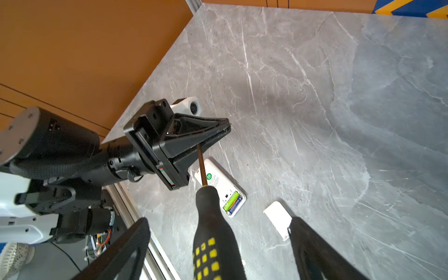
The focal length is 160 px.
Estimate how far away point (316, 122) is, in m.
0.330
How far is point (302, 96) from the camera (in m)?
0.361
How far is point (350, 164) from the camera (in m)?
0.282
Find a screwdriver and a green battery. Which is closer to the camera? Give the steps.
Screwdriver: pixel (217, 258), depth ≈ 7.9 cm
Green battery: pixel (227, 205), depth ≈ 33.1 cm
Compare the depths: 7.9 < 33.1
Closer: screwdriver
